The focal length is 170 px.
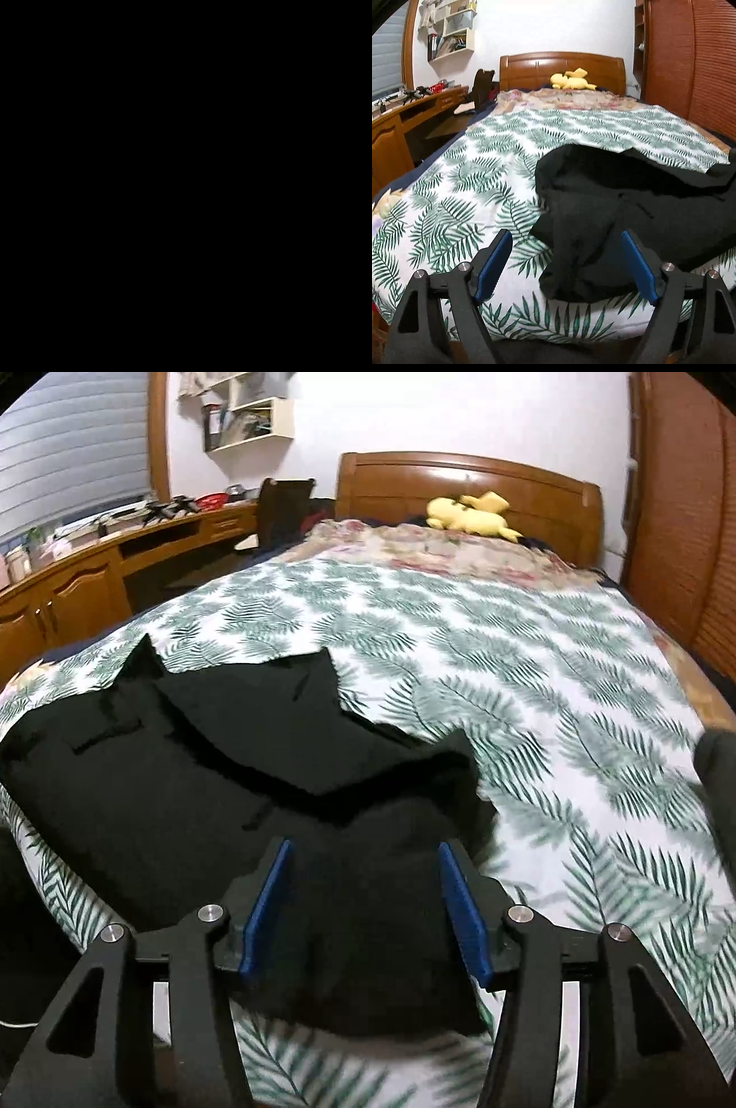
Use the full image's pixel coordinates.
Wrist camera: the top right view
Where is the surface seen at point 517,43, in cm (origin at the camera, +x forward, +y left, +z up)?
(143.2, 43.0, 153.3)

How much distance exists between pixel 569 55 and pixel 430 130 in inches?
61.32

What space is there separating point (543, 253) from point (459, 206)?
188 mm

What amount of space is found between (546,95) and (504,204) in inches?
53.22

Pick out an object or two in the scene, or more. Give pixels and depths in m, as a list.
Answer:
- bed (439, 179): 0.377 m
- headboard (562, 67): 1.556 m

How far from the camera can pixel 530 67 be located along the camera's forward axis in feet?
5.058

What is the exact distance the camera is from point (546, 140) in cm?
54.4

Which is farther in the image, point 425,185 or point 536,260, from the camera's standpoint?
point 425,185

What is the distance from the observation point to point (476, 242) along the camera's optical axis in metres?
0.215

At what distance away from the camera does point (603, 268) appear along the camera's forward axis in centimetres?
14.0

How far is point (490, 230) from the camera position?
0.237 meters

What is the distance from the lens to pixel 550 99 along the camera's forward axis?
1326mm

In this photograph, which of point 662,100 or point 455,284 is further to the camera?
point 662,100

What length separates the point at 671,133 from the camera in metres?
0.655

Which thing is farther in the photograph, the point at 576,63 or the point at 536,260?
the point at 576,63

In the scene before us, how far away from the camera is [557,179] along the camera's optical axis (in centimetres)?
26.2

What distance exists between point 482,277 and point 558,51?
2.051 m

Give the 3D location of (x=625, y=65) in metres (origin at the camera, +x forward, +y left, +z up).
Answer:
(1.616, -0.832, 1.426)
